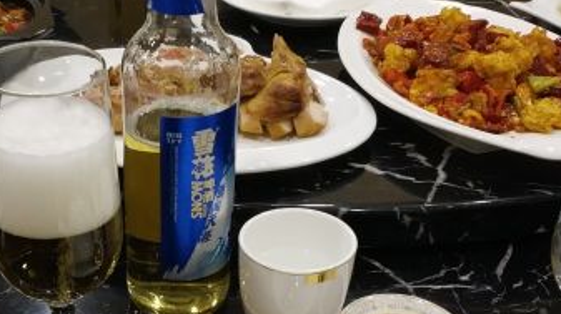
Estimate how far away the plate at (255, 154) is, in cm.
83.7
